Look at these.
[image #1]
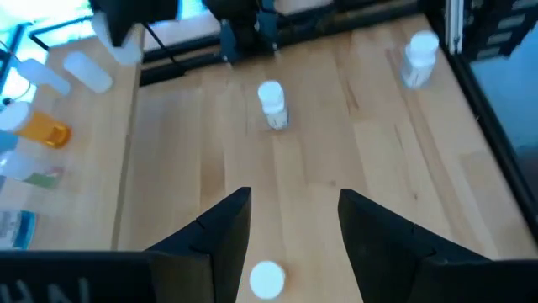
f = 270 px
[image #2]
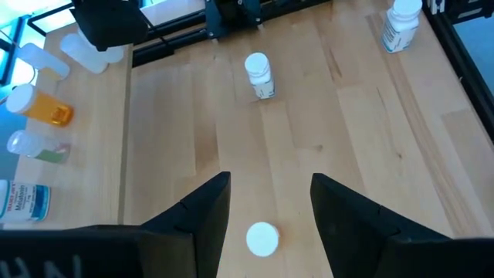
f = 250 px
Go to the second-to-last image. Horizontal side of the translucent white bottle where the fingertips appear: right
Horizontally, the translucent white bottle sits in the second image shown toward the left.
